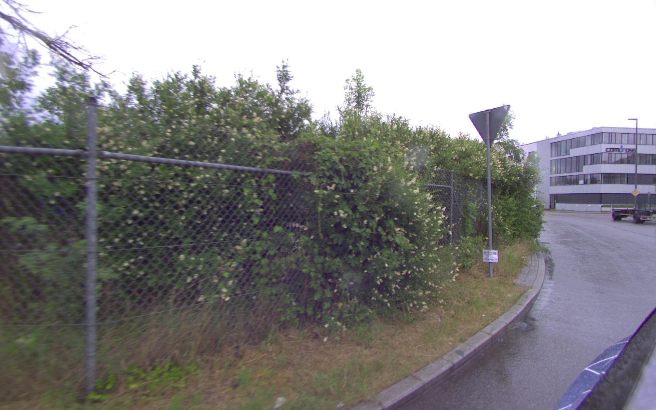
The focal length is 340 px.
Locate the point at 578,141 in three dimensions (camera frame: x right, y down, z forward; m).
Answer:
(52.52, -11.75, 69.90)

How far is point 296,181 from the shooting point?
152 inches

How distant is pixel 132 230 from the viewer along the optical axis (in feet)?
11.4

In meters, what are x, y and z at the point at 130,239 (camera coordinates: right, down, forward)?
(-1.88, 0.36, 3.30)

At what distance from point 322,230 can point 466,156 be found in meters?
4.71

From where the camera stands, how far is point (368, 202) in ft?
12.6

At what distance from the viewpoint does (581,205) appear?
64912mm

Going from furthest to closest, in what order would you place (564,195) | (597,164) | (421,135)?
(564,195)
(597,164)
(421,135)

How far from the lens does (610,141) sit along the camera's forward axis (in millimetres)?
60144

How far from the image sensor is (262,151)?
3745mm

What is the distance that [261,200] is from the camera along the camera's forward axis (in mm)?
3579

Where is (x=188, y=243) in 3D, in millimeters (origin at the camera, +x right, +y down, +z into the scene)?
(-1534, 465, 3860)

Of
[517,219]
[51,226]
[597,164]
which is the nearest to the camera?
[51,226]

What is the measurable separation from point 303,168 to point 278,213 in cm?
72

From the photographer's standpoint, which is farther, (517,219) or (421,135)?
(517,219)

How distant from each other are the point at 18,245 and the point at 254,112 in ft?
8.37

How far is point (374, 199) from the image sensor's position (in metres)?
3.81

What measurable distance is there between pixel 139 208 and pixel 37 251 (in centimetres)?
106

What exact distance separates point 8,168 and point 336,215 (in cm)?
304

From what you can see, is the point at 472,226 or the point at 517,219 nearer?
the point at 472,226

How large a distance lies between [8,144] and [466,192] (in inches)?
298

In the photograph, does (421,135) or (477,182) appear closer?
(421,135)

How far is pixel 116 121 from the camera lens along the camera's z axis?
3.79m
